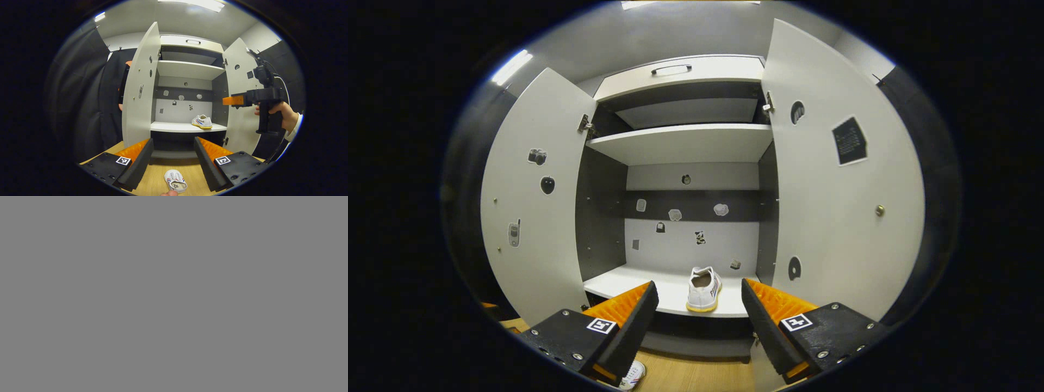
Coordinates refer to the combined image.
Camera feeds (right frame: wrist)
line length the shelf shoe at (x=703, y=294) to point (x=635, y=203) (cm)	47
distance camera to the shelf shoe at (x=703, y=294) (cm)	31
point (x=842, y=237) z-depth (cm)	11
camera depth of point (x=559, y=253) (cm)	30
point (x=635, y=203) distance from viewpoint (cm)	65
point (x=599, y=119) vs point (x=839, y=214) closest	point (x=839, y=214)
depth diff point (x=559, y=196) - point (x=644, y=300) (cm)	21
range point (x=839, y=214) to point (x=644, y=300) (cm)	19
